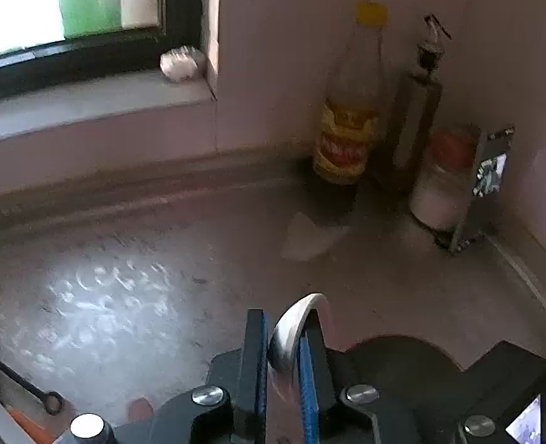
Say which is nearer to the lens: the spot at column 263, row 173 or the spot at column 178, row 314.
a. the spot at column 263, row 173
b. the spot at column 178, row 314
b.
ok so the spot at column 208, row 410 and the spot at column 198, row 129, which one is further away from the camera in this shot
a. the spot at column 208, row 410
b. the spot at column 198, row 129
b.
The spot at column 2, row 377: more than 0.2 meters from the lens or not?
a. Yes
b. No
a.
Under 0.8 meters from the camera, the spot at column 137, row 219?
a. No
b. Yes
b.
